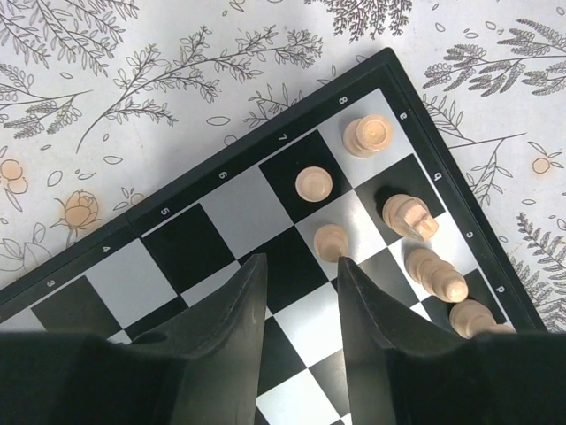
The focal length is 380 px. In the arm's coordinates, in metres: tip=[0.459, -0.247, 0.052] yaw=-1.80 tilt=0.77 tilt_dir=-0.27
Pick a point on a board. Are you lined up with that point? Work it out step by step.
Board: at (157, 258)
Where the gripper would land, going straight down: (302, 250)
Offset right in the image ≈ -0.068 m
Offset up in the image ≈ -0.005 m
Image right, in the arm's axes = (cos(yaw), sin(yaw)) = (cos(-1.80), sin(-1.80)) = (-0.227, -0.974)
Image up, in the arm's axes = (-sin(yaw), cos(yaw)) = (0.974, -0.227)
Move = offset right × image right + offset up × image up = -0.068 × (-0.227, -0.974) + (-0.005) × (0.974, -0.227) = (0.011, 0.067) m
Goal = tip + move = (0.459, -0.247) + (0.011, 0.067) = (0.470, -0.180) m
Distance to move = √(0.011² + 0.067²) = 0.068 m
Lined up (within 0.02 m)? 0.068 ≥ 0.02, so no
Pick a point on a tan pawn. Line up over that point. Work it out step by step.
Tan pawn: at (369, 132)
Where the gripper would land, going straight down: (302, 250)
Offset right in the image ≈ 0.024 m
Offset up in the image ≈ 0.051 m
Image right, in the arm's axes = (cos(yaw), sin(yaw)) = (cos(-1.80), sin(-1.80)) = (-0.227, -0.974)
Image up, in the arm's axes = (-sin(yaw), cos(yaw)) = (0.974, -0.227)
Move = offset right × image right + offset up × image up = 0.024 × (-0.227, -0.974) + 0.051 × (0.974, -0.227) = (0.044, -0.035) m
Goal = tip + move = (0.459, -0.247) + (0.044, -0.035) = (0.503, -0.282) m
Distance to move = √(0.044² + (-0.035)²) = 0.056 m
Lined up already (within 0.02 m)? 0.056 ≥ 0.02, so no
